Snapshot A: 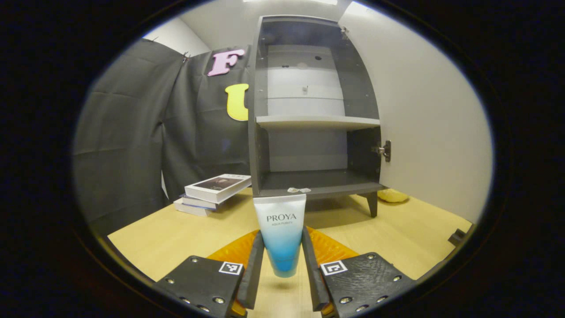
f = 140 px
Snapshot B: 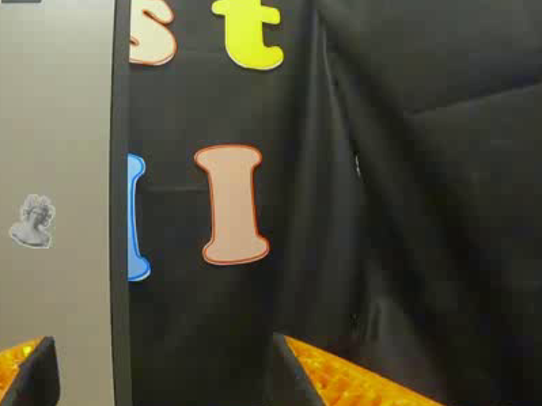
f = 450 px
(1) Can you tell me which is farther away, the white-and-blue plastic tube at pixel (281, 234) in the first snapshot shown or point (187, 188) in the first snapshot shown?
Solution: point (187, 188) in the first snapshot shown
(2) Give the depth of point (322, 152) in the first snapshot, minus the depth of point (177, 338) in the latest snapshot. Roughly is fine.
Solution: -449 millimetres
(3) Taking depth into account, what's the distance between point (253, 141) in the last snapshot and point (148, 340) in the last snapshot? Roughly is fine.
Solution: 649 millimetres
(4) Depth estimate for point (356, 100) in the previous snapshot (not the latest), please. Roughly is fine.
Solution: 473 millimetres
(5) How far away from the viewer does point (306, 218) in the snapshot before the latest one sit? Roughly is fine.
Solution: 436 millimetres
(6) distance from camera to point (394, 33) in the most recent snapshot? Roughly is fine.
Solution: 734 millimetres
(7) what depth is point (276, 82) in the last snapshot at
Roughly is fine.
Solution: 1137 millimetres
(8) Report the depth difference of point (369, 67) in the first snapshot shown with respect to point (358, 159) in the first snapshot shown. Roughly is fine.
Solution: -215 millimetres
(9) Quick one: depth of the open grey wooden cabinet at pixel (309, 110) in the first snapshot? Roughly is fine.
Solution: 619 millimetres
